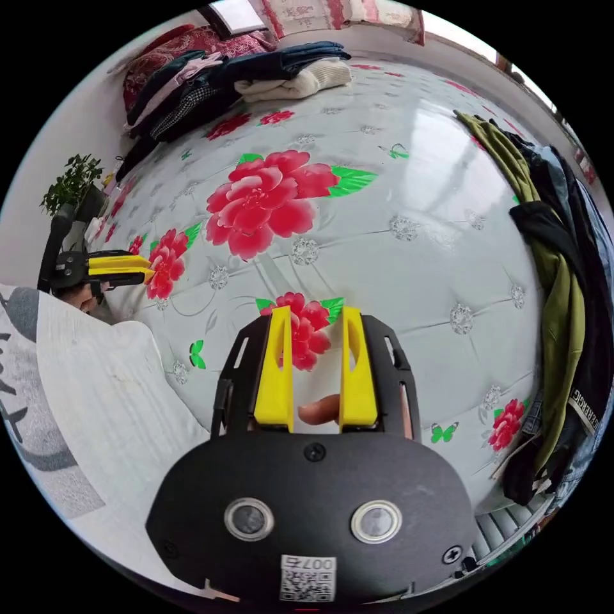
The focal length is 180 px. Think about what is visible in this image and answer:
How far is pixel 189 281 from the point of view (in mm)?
228

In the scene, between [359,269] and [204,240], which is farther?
[204,240]

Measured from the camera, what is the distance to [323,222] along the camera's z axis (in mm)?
197

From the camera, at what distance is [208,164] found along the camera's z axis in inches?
10.63

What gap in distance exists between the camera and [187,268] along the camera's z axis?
0.764 ft

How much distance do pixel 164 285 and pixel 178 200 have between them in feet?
0.628

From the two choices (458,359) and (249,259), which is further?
(249,259)

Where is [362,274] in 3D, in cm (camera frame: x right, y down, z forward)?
(5.7, -4.1, 18.2)

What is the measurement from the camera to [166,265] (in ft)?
0.811

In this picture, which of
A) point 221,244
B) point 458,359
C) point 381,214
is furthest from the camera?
point 221,244

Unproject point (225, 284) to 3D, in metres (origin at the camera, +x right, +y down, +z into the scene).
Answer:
(-0.105, -0.035, 0.213)

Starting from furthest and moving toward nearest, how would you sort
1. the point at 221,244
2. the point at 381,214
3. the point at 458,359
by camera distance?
the point at 221,244 → the point at 381,214 → the point at 458,359

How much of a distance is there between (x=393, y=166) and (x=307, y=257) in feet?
0.637

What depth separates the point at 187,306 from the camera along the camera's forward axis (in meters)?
0.222

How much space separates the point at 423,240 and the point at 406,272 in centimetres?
4.8

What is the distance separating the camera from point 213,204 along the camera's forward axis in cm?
24.1

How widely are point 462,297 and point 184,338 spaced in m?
0.357

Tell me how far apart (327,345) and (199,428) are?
0.699ft

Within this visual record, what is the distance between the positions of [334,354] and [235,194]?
273 millimetres

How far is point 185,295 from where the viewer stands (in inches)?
8.90

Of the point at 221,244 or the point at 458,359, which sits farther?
the point at 221,244

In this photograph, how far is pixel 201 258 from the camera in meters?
0.229

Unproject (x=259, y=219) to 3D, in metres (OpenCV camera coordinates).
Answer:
(-0.065, -0.124, 0.215)
